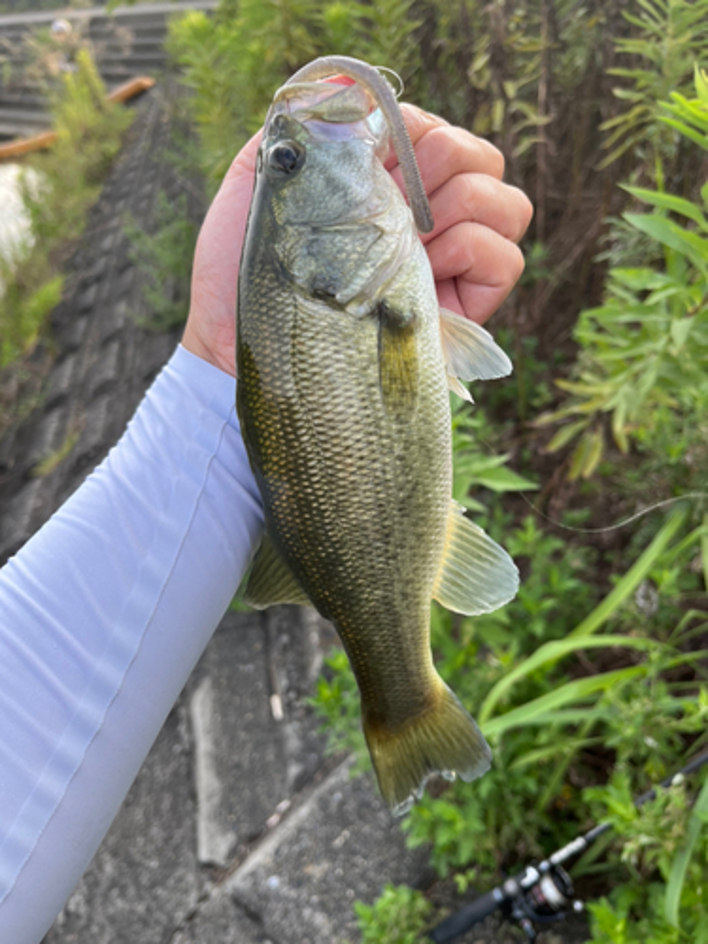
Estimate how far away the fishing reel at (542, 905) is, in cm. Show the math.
Endpoints: (509, 919), (570, 878)
Real size ≈ 4.1 cm
Size in the image = √((570 - 509)² + (919 - 878)²) = 73 px
Focal length ≈ 720 px
Depth = focal length · real size / size in the image = 720 · 4.1 / 73 = 40.4 cm
